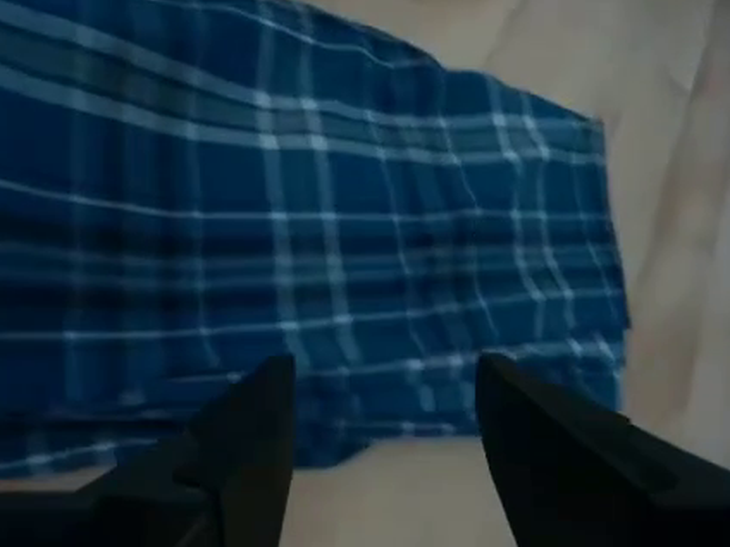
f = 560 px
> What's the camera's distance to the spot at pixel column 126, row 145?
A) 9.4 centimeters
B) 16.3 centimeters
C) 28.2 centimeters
B) 16.3 centimeters
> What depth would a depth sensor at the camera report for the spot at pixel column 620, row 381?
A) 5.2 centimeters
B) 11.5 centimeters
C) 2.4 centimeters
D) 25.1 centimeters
D) 25.1 centimeters
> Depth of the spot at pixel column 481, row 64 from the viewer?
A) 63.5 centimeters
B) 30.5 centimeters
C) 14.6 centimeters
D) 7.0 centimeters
B) 30.5 centimeters
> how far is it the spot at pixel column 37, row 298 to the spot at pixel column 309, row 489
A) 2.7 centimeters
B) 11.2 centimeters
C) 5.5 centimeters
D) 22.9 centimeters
B) 11.2 centimeters
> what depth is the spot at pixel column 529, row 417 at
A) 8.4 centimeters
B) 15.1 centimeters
A) 8.4 centimeters
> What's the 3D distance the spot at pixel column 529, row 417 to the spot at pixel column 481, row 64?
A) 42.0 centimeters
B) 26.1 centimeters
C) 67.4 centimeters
B) 26.1 centimeters
